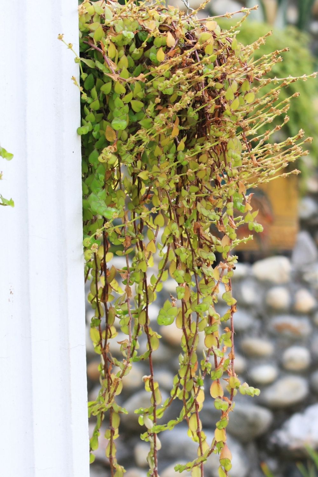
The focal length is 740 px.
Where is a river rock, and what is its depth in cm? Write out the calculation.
Location: (285, 392)
Edge pixels: (260, 400), (307, 384)
Size in pixels = √((307 − 260)² + (400 − 384)²) = 50 px
Actual size ≈ 17.0 cm
Distance from the camera = focal length × actual size ÷ size in pixels = 740 × 17.0 ÷ 50 = 251.6 cm
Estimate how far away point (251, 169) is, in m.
1.464
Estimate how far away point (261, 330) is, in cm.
259.9
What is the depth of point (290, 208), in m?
2.552
